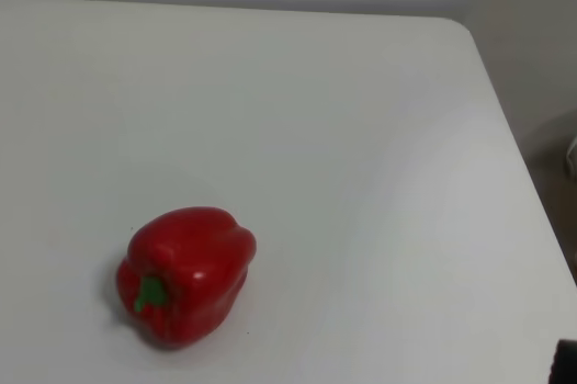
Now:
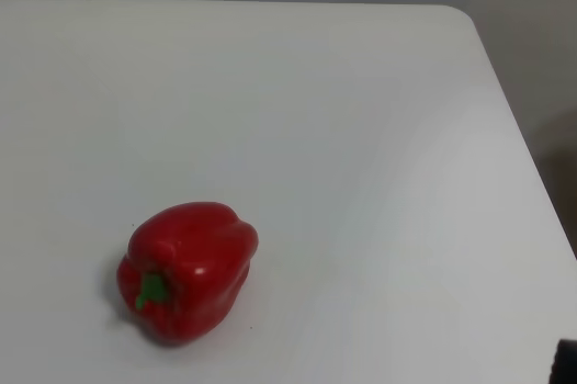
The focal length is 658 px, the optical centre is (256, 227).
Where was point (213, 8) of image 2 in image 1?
[214, 13]
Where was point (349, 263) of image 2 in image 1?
[346, 269]
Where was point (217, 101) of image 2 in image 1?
[218, 106]
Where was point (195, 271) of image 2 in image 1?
[194, 275]
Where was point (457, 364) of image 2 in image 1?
[452, 371]
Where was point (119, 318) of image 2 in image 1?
[117, 321]
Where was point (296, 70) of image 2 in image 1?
[296, 76]
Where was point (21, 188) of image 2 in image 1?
[21, 190]
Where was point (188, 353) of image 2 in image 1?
[185, 357]
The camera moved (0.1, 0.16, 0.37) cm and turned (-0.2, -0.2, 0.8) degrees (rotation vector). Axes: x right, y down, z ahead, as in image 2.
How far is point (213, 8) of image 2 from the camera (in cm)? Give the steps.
Same point in image 1: (214, 13)
Lens distortion: small
Without the rotation = (214, 13) rotated by (0.2, 0.2, -0.8) degrees = (213, 11)
Disparity in y = 11 - 8 = 3 px, too small to triangulate
Depth ≈ 65.9 cm
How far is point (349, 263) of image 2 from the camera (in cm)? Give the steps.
Same point in image 1: (346, 269)
Lens distortion: small
Without the rotation = (346, 269) rotated by (0.2, 0.2, -0.8) degrees = (349, 265)
Disparity in y = 265 - 263 = 2 px, too small to triangulate
Depth ≈ 46.8 cm
